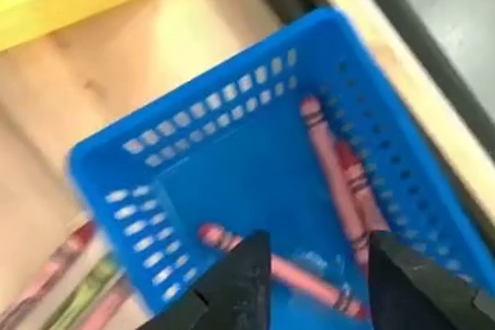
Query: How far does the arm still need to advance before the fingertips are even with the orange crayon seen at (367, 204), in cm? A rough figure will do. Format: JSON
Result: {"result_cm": 10}
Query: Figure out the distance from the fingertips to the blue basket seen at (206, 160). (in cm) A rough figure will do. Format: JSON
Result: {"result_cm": 12}
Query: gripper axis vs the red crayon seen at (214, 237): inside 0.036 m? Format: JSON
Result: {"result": false}
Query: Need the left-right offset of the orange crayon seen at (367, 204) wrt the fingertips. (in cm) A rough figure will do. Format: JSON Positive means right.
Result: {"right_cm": 3}
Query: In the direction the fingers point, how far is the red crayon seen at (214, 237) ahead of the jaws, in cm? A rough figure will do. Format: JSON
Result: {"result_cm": 9}
